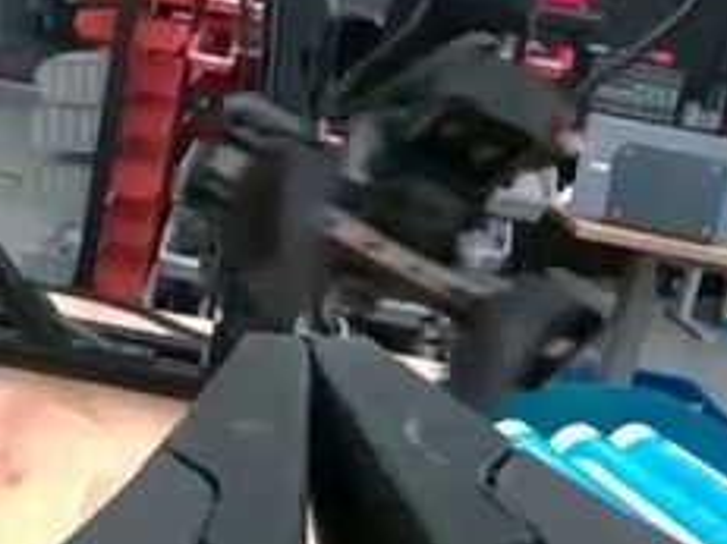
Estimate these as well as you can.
| the spot at pixel <250, 407> z-depth (centimetres) | 8 |
| the spot at pixel <95, 400> distance from lens (centimetres) | 67 |
| farther of the spot at pixel <70, 498> and the spot at pixel <489, 369> | spot at pixel <70, 498> |
| the spot at pixel <206, 426> depth value (centimetres) | 8 |
| camera-to-spot at pixel <102, 33> distance (centimetres) | 233 |
| estimated depth of the spot at pixel <385, 67> (centimetres) | 47 |
